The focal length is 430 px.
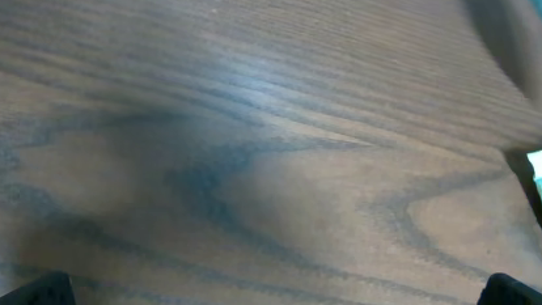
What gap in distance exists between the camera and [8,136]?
18.3 centimetres

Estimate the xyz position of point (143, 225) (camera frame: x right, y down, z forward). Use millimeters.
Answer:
(-57, 33, 191)

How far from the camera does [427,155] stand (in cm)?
25.8

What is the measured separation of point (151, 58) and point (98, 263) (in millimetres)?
102

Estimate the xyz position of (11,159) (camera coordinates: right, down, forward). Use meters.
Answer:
(-0.111, 0.003, 0.181)

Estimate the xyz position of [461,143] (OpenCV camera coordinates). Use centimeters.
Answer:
(12.2, -0.6, 27.1)

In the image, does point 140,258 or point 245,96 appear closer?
point 140,258

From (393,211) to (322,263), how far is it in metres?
0.054

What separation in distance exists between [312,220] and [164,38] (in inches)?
4.80

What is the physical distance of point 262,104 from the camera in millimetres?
230

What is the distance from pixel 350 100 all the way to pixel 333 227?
0.077 metres

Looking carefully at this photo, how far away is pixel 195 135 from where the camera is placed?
212 mm

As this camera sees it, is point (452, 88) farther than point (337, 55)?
Yes

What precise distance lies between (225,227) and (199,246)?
1.5 cm

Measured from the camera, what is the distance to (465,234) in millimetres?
250

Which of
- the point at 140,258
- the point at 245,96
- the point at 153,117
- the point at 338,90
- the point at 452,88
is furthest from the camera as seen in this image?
the point at 452,88

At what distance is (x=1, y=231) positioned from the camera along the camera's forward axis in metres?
0.172

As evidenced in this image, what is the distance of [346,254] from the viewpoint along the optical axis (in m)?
0.220

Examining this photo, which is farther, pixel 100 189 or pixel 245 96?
pixel 245 96

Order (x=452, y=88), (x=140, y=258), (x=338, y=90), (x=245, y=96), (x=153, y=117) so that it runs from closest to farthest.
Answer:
(x=140, y=258)
(x=153, y=117)
(x=245, y=96)
(x=338, y=90)
(x=452, y=88)

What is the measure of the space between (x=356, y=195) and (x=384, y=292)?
5.2 centimetres

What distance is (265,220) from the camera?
211mm

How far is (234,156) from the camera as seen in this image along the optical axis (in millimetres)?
216
